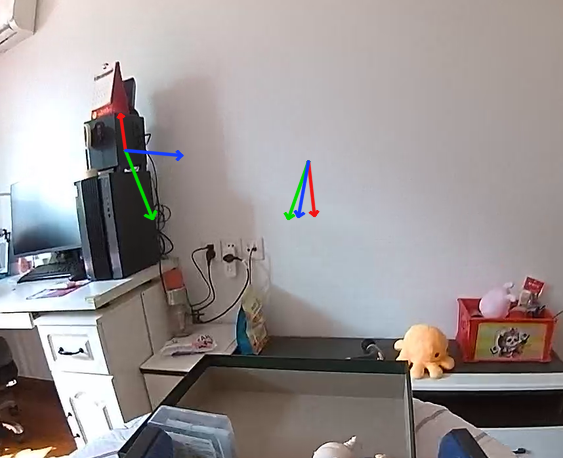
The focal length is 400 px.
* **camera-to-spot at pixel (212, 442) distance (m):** 0.3
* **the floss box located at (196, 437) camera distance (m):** 0.4
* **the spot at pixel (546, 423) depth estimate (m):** 0.9
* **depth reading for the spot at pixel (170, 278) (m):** 1.5
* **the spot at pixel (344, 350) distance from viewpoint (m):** 1.4
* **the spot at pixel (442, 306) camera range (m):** 1.4
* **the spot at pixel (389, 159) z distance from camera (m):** 1.4
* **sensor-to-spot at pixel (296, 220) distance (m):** 1.5
